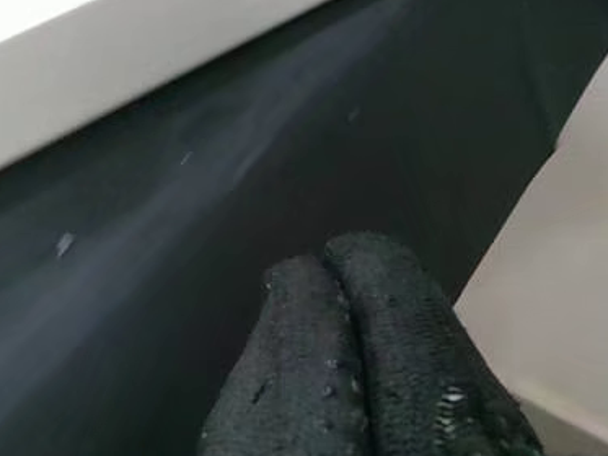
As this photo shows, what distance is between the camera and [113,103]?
0.201m

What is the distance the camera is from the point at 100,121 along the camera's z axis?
205mm

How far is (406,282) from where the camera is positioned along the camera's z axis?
0.257 ft

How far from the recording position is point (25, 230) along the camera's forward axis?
18.6 centimetres

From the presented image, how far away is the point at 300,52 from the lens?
22.9cm

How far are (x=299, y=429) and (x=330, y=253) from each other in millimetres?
34

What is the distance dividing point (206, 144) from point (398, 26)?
0.290ft

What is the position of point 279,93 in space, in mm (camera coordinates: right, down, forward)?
(-8, -45, 220)

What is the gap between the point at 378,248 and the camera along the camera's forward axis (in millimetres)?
87

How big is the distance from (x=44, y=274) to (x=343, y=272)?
12.0 centimetres

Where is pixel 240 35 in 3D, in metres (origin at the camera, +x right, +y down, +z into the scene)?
(-0.021, -0.064, 0.220)

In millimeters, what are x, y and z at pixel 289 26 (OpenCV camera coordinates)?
(-5, -71, 234)

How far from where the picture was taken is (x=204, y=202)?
19.2 centimetres

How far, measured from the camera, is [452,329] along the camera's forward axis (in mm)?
71

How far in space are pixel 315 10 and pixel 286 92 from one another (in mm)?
37

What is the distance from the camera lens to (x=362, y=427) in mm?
63
